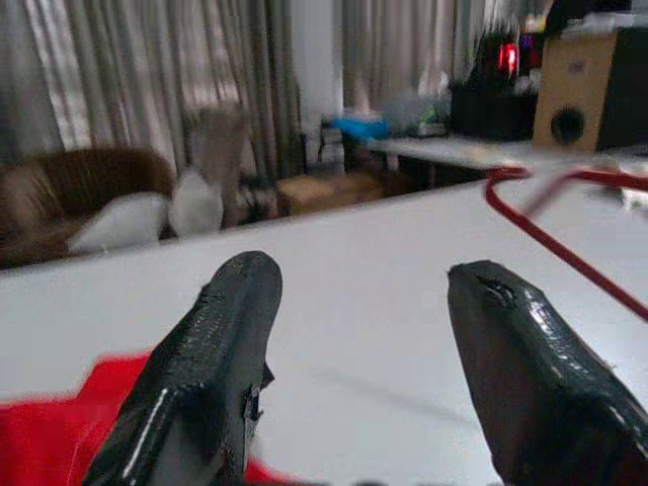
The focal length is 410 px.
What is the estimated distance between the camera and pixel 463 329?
0.09m

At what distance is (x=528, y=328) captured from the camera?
0.07m

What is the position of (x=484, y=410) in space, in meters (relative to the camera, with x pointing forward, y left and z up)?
(0.081, -0.031, -0.033)

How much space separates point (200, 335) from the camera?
0.217 feet

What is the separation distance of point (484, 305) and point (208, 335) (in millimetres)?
52

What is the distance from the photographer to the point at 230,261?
0.311 feet

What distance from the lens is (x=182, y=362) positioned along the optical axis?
0.06 meters

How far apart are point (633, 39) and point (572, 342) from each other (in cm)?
123.8

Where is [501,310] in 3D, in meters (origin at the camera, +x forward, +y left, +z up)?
(0.075, -0.032, -0.012)

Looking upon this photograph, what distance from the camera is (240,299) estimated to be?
76 millimetres

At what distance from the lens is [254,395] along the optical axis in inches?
3.07

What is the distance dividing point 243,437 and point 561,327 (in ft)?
0.19

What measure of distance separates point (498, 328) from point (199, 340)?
5.2 centimetres

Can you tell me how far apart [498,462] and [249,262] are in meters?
0.06

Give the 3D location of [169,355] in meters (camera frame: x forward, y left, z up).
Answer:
(0.064, 0.025, -0.017)

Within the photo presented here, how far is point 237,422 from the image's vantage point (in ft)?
0.22

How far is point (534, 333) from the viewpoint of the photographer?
2.68 inches
